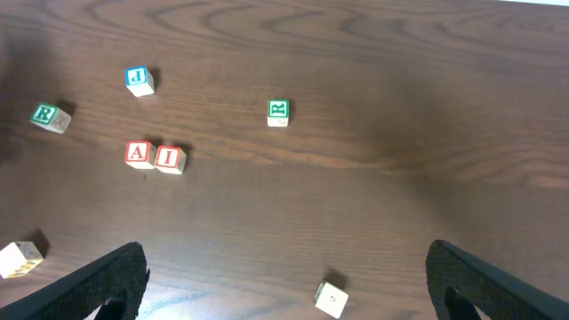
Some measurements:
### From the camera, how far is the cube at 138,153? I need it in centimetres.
Estimated at 39 centimetres.

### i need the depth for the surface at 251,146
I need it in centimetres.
Close to 43 centimetres.

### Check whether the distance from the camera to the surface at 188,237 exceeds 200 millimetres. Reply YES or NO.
YES

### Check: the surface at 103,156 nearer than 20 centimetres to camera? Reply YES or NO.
NO

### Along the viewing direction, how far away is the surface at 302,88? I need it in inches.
Roughly 18 inches from the viewpoint.

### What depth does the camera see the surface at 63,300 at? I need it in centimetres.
Around 6 centimetres.

